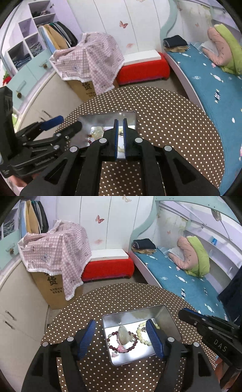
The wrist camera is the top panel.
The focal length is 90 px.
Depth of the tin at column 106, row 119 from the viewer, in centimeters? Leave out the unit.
22
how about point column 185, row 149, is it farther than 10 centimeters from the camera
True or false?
true
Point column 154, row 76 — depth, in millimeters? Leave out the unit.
1246
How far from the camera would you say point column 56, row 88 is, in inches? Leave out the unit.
33
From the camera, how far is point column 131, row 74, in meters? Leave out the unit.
1.25
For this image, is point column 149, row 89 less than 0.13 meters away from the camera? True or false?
false
